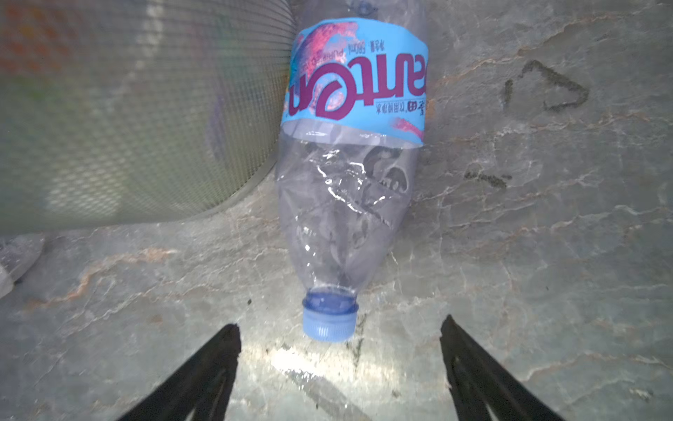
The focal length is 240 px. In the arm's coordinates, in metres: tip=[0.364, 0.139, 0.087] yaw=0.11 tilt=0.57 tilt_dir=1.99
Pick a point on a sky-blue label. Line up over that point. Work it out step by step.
Sky-blue label: pixel (355, 81)
Spot straight below the gripper: (350, 304)
Error right in the picture: about 0.006 m
Error up in the picture: about 0.108 m
Picture right, in the arm's axes = (cos(yaw), sin(yaw)) = (cos(0.11), sin(0.11)) = (0.994, 0.110)
Picture up, in the arm's axes = (-sin(yaw), cos(yaw)) = (-0.110, 0.994)
Move = error right * picture right + error up * picture up = 0.006 * (0.994, 0.110) + 0.108 * (-0.110, 0.994) = (-0.006, 0.108) m
New position = tip + move = (0.364, 0.139) + (-0.006, 0.108) = (0.358, 0.247) m
Length of the move = sqrt((-0.006)^2 + 0.108^2) = 0.108 m
Already lined up (within 0.02 m)? 0.108 >= 0.02, so no
